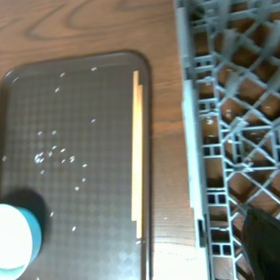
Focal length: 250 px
Q: How far away from the viewer does the point at (x=197, y=13) sit?
Options: 21.4 cm | 6.2 cm | 11.5 cm | 39.6 cm
A: 39.6 cm
Q: camera to the point at (x=127, y=197) distance pls
Options: 40.0 cm | 56.8 cm
A: 40.0 cm
Q: Is the point at (x=268, y=85) farther from the camera than the point at (x=131, y=171)?
Options: No | Yes
A: No
Q: What's the camera depth reading for the point at (x=207, y=264)?
Options: 50.6 cm | 27.5 cm
A: 27.5 cm
